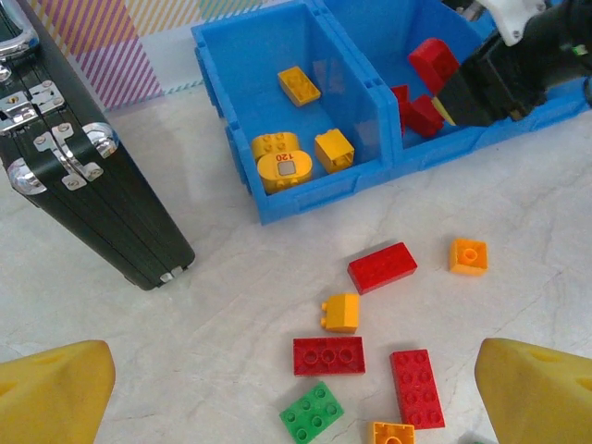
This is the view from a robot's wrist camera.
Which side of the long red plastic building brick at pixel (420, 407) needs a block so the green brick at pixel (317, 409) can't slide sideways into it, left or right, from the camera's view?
left
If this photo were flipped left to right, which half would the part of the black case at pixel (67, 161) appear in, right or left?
right
